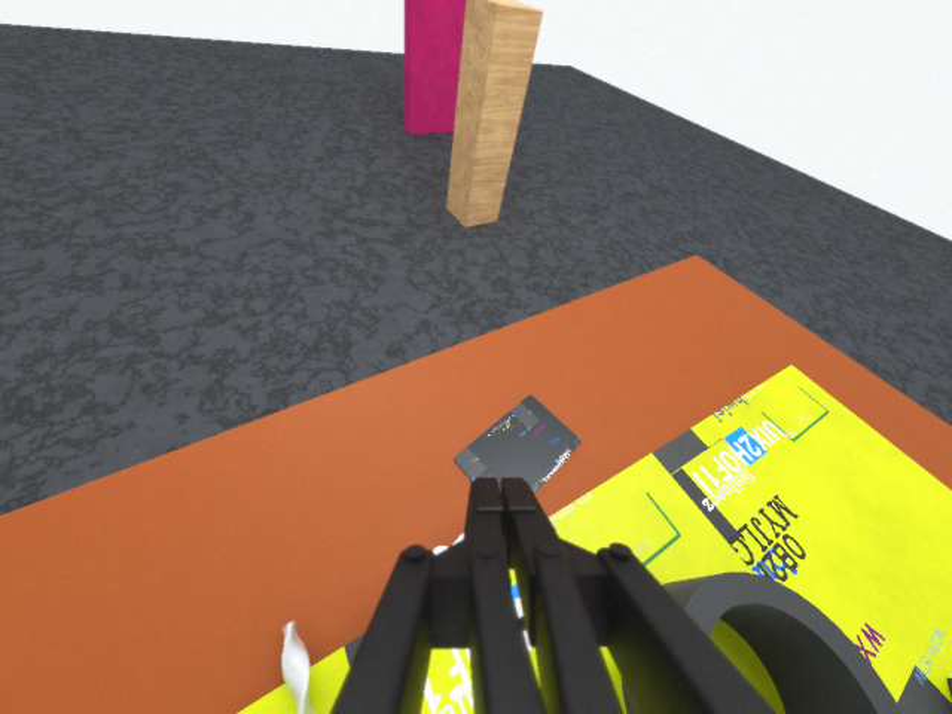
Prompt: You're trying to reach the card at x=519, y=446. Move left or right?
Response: right

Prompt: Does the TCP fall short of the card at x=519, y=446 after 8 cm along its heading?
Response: yes

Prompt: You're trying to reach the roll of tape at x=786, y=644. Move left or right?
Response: right

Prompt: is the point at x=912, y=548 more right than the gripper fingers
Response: yes

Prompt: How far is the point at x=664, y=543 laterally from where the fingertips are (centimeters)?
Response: right: 11.5

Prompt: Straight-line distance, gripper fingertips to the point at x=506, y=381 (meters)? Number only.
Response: 0.166

